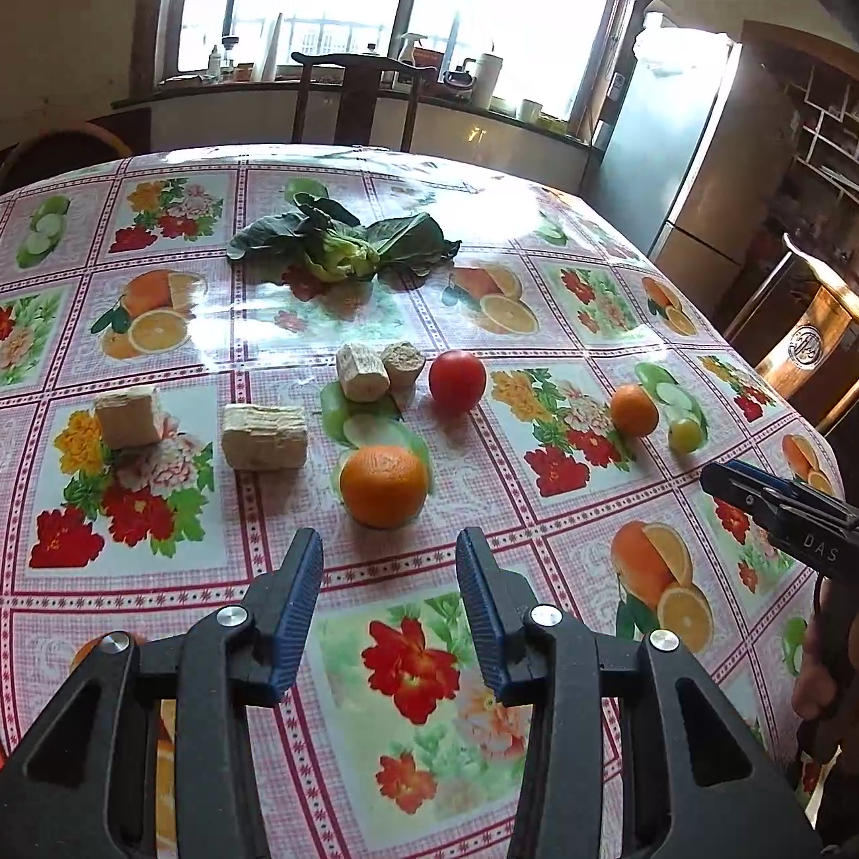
The picture puts the leafy greens at a depth of 246 millimeters.
Looking through the camera, the pale blocks are about 159 millimeters away.
One of the pale blocks is roughly 36 millimeters across.
The picture puts the large orange at a depth of 151 millimeters.
Measured from the camera, the farther of the tomato and the glossy floral tablecloth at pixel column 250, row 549 is the tomato.
To fit around the tomato, the fingers should spread 31 millimeters.
